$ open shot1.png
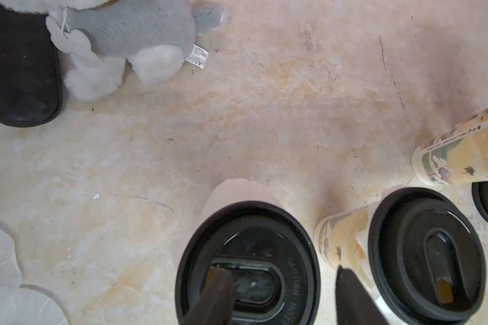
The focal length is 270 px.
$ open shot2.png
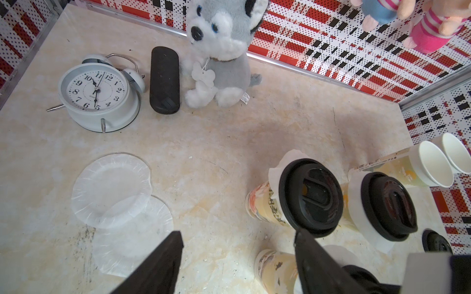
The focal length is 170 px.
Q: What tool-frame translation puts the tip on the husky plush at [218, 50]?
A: left: 31 mm / up: 95 mm / forward: 251 mm
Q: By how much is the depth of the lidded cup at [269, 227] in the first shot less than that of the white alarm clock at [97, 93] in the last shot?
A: 137 mm
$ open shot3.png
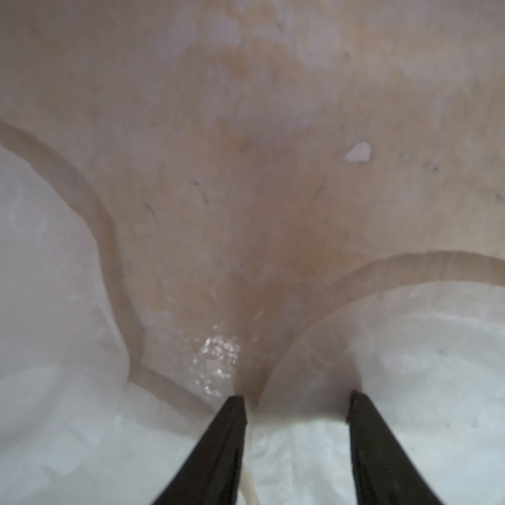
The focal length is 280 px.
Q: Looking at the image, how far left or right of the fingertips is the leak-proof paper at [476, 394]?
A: right: 59 mm
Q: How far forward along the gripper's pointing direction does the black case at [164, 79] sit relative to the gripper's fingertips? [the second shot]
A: roughly 316 mm
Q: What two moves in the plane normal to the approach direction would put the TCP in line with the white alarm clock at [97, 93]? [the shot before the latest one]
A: left: 253 mm / up: 31 mm
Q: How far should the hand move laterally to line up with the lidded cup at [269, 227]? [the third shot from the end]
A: left: 8 mm
